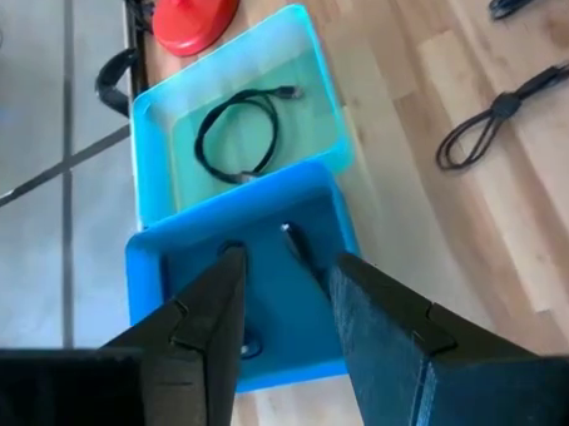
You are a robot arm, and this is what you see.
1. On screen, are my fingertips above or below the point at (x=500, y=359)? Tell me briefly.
In the frame, the fingertips are above the point at (x=500, y=359).
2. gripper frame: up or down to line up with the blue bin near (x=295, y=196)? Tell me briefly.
Shift down.
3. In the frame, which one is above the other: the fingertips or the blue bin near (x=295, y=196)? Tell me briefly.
The blue bin near (x=295, y=196) appears above the fingertips in the frame.
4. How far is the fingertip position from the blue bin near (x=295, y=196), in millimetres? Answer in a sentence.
The distance from the fingertips to the blue bin near (x=295, y=196) is 325 mm.
